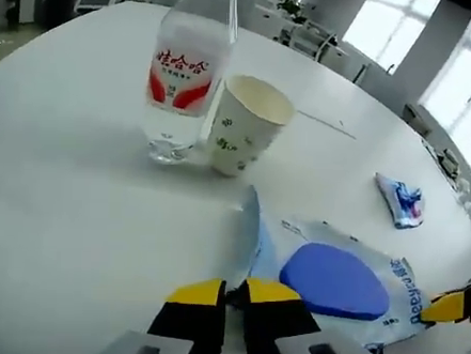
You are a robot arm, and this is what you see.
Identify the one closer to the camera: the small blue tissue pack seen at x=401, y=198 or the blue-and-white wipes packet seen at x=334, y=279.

the blue-and-white wipes packet

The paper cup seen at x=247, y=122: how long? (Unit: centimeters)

9.8 centimeters

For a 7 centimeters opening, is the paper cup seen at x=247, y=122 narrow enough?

yep

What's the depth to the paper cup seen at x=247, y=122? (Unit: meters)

0.166 meters

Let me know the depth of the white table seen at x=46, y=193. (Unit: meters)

0.135 meters

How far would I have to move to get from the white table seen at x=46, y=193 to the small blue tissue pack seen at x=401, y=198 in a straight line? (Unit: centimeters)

46.9 centimeters

